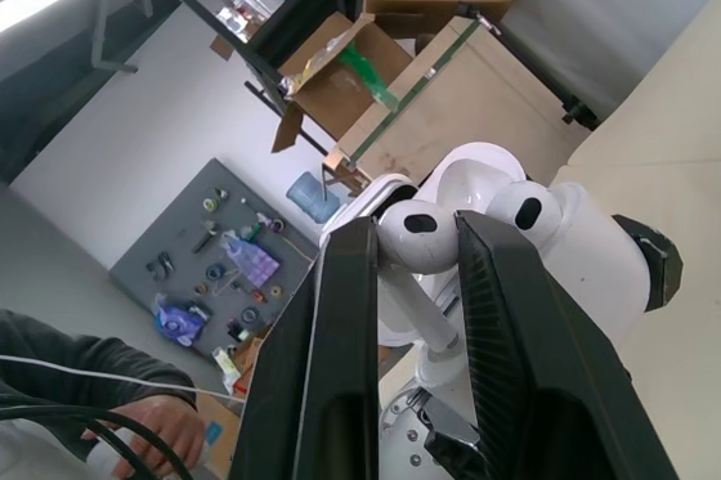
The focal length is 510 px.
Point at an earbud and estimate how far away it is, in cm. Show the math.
Position in the image: (527, 205)
Edges: (501, 191), (557, 228)
Apparent size = sqrt((557 - 501)^2 + (228 - 191)^2) = 67 px
Actual size ≈ 1.6 cm
Depth = focal length * actual size / apparent size = 510 * 1.6 / 67 = 12.2 cm
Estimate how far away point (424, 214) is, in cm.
10.4
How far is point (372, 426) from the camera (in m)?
0.062
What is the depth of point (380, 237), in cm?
10.3
